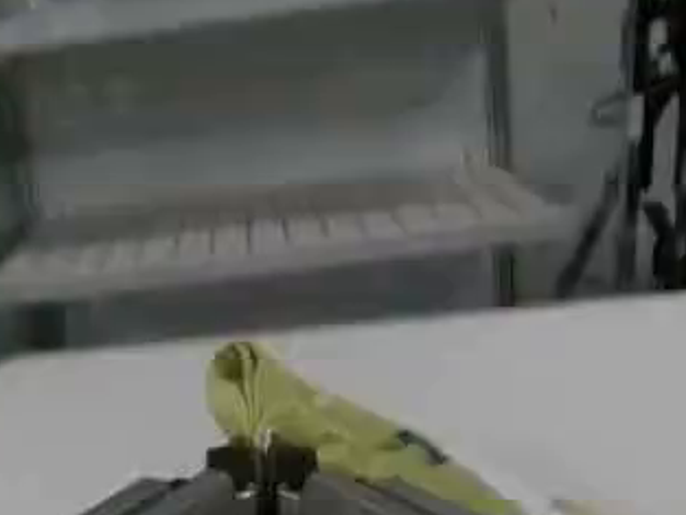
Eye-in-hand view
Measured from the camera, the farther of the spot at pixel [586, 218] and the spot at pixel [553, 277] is the spot at pixel [553, 277].
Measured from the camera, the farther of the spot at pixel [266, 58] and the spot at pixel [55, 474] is the spot at pixel [266, 58].
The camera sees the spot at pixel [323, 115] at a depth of 1.40 meters.
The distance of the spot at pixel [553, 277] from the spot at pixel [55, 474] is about 1.28 meters.
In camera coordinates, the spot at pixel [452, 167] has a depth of 1.45 meters.
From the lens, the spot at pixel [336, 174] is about 1.44 meters away.
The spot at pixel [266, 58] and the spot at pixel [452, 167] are 0.41 meters apart.
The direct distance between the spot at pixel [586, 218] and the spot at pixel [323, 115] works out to 0.54 meters.
